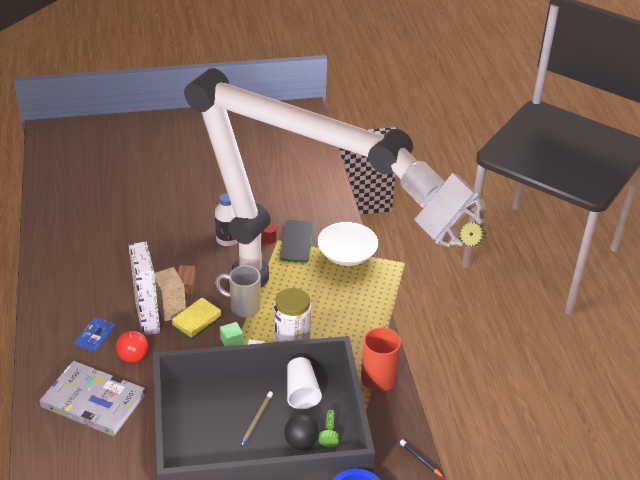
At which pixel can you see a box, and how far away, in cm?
(144, 288), 219.1 cm

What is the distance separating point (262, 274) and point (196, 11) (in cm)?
276.5

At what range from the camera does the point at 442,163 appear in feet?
13.303

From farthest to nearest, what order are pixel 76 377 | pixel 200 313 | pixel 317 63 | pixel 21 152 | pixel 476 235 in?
pixel 21 152 > pixel 317 63 > pixel 200 313 > pixel 76 377 > pixel 476 235

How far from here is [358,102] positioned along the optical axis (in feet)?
14.271

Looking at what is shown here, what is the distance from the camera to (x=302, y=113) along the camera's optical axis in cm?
210.2

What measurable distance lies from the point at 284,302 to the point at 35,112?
1.069 meters

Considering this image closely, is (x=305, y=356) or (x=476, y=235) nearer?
(x=476, y=235)

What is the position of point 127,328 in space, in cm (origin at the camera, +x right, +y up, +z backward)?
(-41.5, -19.1, -229.5)

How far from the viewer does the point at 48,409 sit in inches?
83.46

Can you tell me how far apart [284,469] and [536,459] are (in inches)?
50.07

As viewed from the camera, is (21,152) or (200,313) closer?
(200,313)

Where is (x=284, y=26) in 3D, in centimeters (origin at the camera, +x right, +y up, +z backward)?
(-16.0, 96.1, -479.1)

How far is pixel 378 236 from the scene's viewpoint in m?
3.726

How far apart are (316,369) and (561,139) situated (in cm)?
153.9

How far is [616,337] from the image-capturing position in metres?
3.389

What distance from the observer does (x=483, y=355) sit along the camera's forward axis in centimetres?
331.5

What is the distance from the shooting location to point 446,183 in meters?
2.007
